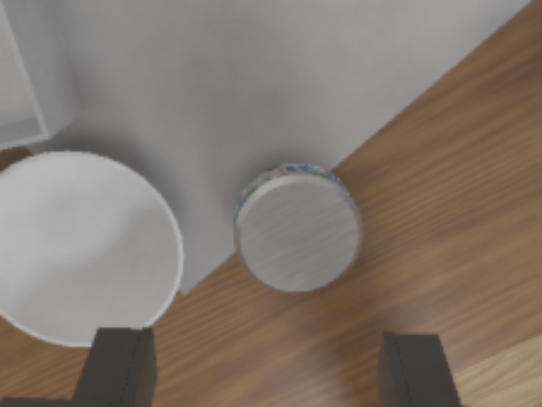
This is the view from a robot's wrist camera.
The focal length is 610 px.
(1) does the camera sit more than 90 centimetres from point (208, 304)
Solution: no
(2) Point (307, 328): how much farther than the can at (297, 229) in centimeters? Just the number.
Solution: 6.5
(3) Depth of the bowl at (73, 246) from the viewer in centimeters? Just the number.
Solution: 42.2
(4) Guess how far point (237, 198) is from the lens. I need it in centimeters. Just the number.
Solution: 42.1
(5) Does the camera see point (128, 104) from a shorter distance than point (466, 299)?
Solution: yes
(6) Guess how far point (432, 114) is from the lens. I need it in centimeters. Just the number.
Solution: 41.1
